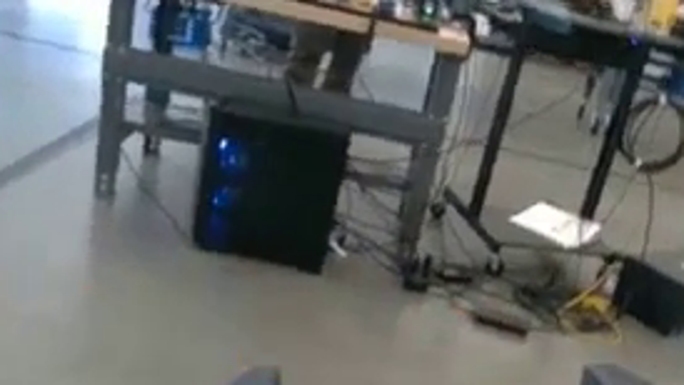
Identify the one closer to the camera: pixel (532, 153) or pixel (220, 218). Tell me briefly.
Pixel (220, 218), I think.
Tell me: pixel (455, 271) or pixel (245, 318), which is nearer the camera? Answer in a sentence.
Pixel (245, 318) sits closer.
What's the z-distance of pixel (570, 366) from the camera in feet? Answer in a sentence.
Pixel (570, 366) sits about 8.3 feet away.
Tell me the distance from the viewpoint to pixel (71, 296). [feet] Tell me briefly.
Approximately 7.7 feet.
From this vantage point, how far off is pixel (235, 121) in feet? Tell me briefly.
About 8.7 feet.
